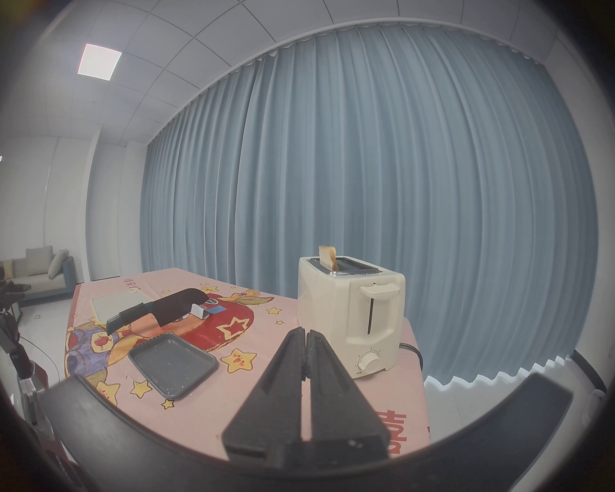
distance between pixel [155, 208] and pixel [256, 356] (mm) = 2948
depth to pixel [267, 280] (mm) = 1178
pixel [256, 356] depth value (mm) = 254
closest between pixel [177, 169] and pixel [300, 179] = pixel [300, 179]
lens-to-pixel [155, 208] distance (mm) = 1987
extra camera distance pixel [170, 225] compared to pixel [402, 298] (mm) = 1542
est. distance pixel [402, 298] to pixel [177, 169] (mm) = 2524
